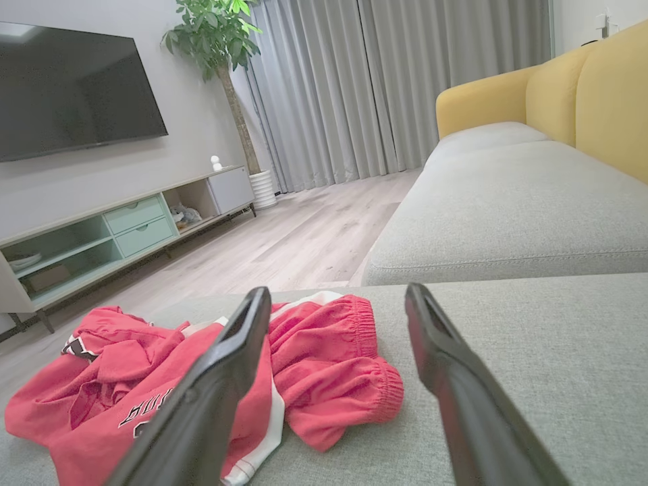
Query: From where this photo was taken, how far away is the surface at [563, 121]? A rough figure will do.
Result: About 1.35 meters.
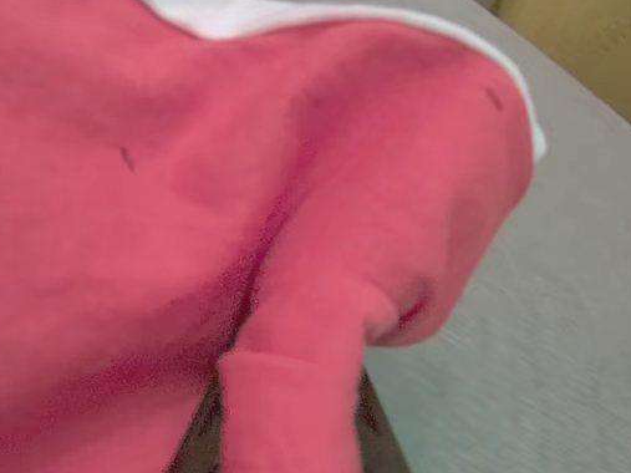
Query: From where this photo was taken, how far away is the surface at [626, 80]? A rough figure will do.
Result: About 0.41 meters.
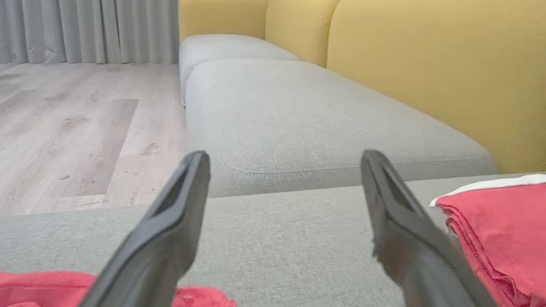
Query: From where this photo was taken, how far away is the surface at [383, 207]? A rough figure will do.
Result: About 0.09 meters.
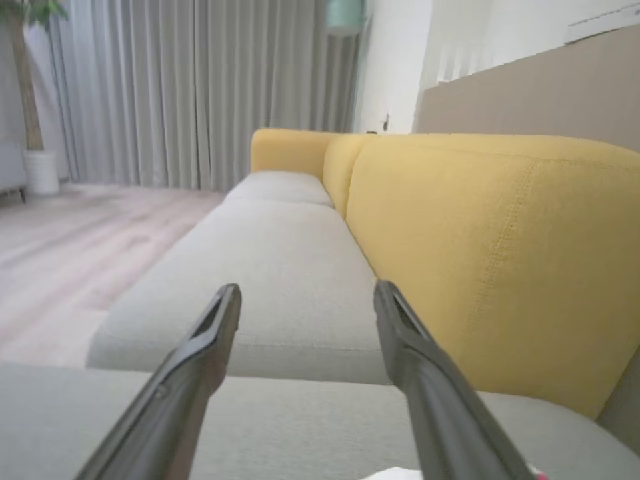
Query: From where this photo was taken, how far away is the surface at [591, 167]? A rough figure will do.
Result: About 0.44 meters.
